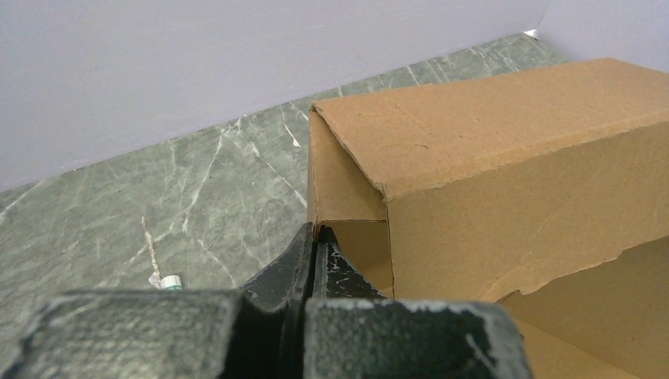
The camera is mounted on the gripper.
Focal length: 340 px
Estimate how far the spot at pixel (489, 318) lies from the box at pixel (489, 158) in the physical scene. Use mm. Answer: 94 millimetres
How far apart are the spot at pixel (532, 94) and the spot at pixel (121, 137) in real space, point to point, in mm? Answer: 488 millimetres
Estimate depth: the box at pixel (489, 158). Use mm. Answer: 116 millimetres
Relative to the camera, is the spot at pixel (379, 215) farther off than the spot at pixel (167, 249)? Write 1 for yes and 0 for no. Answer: 0
